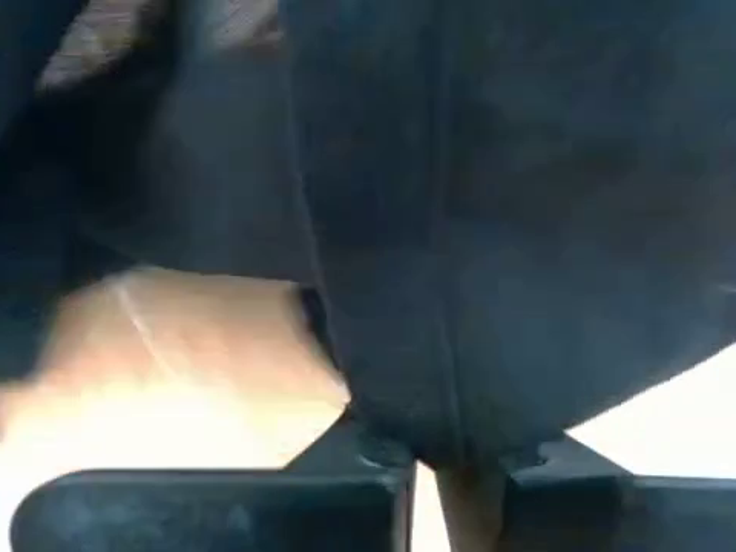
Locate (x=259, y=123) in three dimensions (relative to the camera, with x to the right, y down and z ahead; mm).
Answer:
(-30, -42, 138)

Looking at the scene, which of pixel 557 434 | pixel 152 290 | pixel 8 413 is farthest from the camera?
pixel 152 290

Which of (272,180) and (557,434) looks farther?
(272,180)

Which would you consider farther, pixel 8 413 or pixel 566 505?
pixel 8 413

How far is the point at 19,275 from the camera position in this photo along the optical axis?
142 millimetres

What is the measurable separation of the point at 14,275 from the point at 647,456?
206mm

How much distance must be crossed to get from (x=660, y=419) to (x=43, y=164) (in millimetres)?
216

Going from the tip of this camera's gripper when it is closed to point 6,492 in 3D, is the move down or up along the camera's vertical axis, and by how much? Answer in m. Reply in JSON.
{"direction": "down", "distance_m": 0.034}

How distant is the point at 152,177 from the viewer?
14.4 cm

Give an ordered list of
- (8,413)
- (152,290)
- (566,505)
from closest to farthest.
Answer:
(566,505) < (8,413) < (152,290)

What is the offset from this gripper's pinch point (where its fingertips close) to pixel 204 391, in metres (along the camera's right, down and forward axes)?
(-0.060, 0.015, 0.038)

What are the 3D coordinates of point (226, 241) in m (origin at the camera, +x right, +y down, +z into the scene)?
(-0.042, -0.010, 0.147)

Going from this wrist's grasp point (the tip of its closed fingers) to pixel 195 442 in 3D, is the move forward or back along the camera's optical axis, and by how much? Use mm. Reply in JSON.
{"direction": "forward", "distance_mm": 29}

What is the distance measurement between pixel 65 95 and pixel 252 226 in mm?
64

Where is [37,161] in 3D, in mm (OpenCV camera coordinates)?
(-94, -32, 141)

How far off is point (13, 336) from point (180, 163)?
68 millimetres

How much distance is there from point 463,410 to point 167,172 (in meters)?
0.110

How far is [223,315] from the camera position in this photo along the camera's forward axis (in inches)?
6.32

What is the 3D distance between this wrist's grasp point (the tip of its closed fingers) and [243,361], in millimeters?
68

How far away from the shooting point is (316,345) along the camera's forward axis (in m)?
0.162

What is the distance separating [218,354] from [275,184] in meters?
0.056

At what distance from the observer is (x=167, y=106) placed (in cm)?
13.9

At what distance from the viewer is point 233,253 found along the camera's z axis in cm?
14.9

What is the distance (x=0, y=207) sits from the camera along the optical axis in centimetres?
13.9

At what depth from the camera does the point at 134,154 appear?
0.468 ft

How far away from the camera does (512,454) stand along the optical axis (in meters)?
0.062

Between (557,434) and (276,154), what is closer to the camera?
(557,434)
